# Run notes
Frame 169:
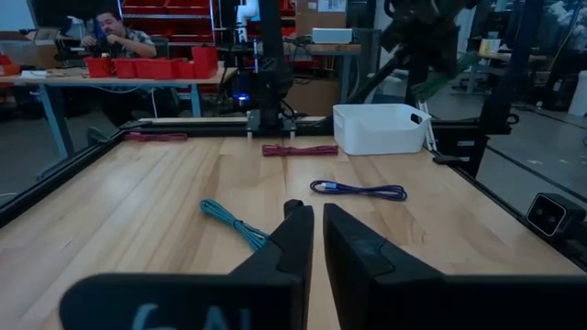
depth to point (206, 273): 32.7 centimetres
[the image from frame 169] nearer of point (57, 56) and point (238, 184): Point (238, 184)
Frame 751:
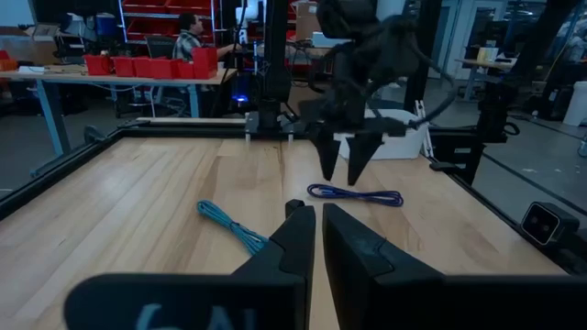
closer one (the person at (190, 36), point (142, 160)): Point (142, 160)
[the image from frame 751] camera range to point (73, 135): 290.2 centimetres
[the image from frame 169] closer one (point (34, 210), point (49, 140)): Point (34, 210)
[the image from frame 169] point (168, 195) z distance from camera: 48.3 centimetres
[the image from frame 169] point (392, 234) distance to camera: 39.6 centimetres
